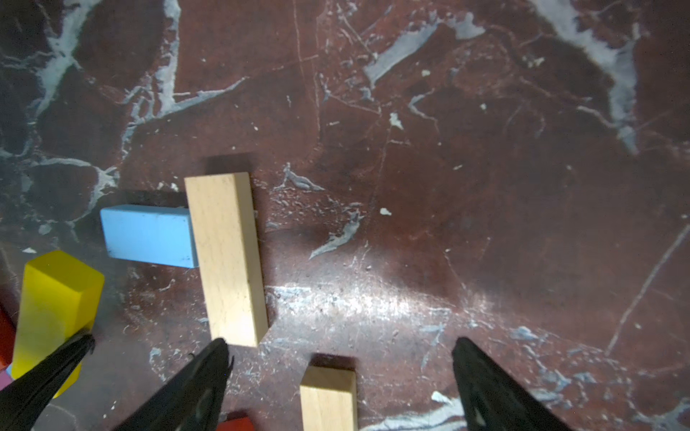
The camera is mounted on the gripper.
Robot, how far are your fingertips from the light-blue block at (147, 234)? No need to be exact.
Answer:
5 inches.
